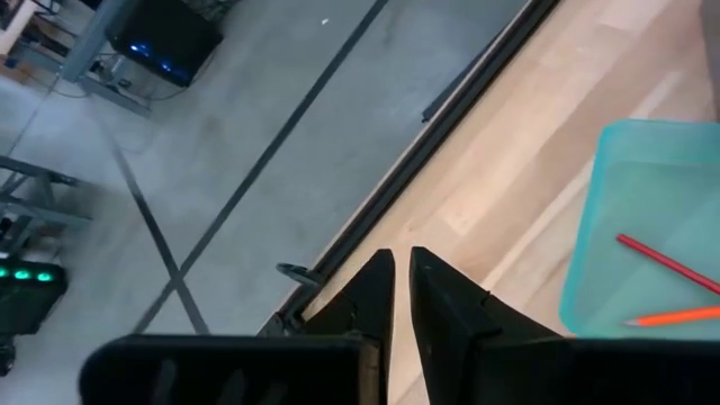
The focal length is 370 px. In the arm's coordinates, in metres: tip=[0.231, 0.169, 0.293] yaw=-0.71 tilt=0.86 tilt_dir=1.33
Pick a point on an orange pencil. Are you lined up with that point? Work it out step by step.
Orange pencil: at (701, 314)
Going straight down, the gripper lands at: (518, 332)
Error right in the picture ≈ 0.145 m
Error up in the picture ≈ 0.009 m
Picture right, in the arm's axes = (cos(yaw), sin(yaw)) = (cos(-0.71), sin(-0.71)) = (0.758, -0.652)
Picture up, in the arm's axes = (-sin(yaw), cos(yaw)) = (0.652, 0.758)
Move = error right × picture right + error up × picture up = 0.145 × (0.758, -0.652) + 0.009 × (0.652, 0.758) = (0.116, -0.088) m
Goal = tip + move = (0.231, 0.169) + (0.116, -0.088) = (0.347, 0.081) m
Length of the move = √(0.116² + (-0.088)²) = 0.146 m
Lined up (within 0.02 m)? 0.146 ≥ 0.02, so no
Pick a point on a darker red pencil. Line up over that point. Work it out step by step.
Darker red pencil: at (623, 237)
Going straight down, the gripper lands at: (518, 332)
Error right in the picture ≈ 0.107 m
Error up in the picture ≈ 0.081 m
Picture right, in the arm's axes = (cos(yaw), sin(yaw)) = (cos(-0.71), sin(-0.71)) = (0.758, -0.652)
Picture up, in the arm's axes = (-sin(yaw), cos(yaw)) = (0.652, 0.758)
Move = error right × picture right + error up × picture up = 0.107 × (0.758, -0.652) + 0.081 × (0.652, 0.758) = (0.134, -0.008) m
Goal = tip + move = (0.231, 0.169) + (0.134, -0.008) = (0.365, 0.161) m
Length of the move = √(0.134² + (-0.008)²) = 0.134 m
Lined up before moving (within 0.02 m)? 0.134 ≥ 0.02, so no
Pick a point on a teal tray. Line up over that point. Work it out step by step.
Teal tray: at (654, 192)
Going straight down, the gripper lands at: (518, 332)
Error right in the picture ≈ 0.141 m
Error up in the picture ≈ 0.120 m
Picture right, in the arm's axes = (cos(yaw), sin(yaw)) = (cos(-0.71), sin(-0.71)) = (0.758, -0.652)
Picture up, in the arm's axes = (-sin(yaw), cos(yaw)) = (0.652, 0.758)
Move = error right × picture right + error up × picture up = 0.141 × (0.758, -0.652) + 0.120 × (0.652, 0.758) = (0.185, -0.001) m
Goal = tip + move = (0.231, 0.169) + (0.185, -0.001) = (0.416, 0.168) m
Length of the move = √(0.185² + (-0.001)²) = 0.185 m
Lined up before moving (within 0.02 m)? 0.185 ≥ 0.02, so no
